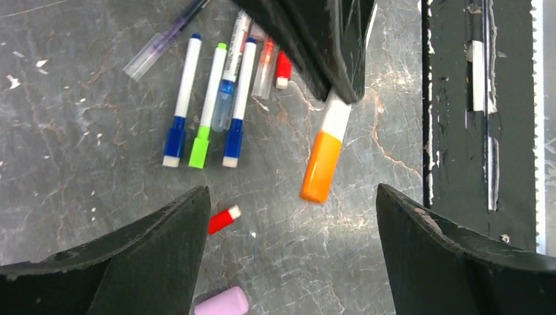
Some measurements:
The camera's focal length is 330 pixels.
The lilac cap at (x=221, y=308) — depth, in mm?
Estimated at 269 millimetres.

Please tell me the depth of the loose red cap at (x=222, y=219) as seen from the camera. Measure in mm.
Its depth is about 273 millimetres.

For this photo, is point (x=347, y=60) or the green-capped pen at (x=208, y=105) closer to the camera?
Looks like point (x=347, y=60).

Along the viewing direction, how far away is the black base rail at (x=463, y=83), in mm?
It's about 308 millimetres away.

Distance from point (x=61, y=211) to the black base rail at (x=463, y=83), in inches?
My estimate is 14.8 inches.

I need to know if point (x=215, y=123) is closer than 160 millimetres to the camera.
No

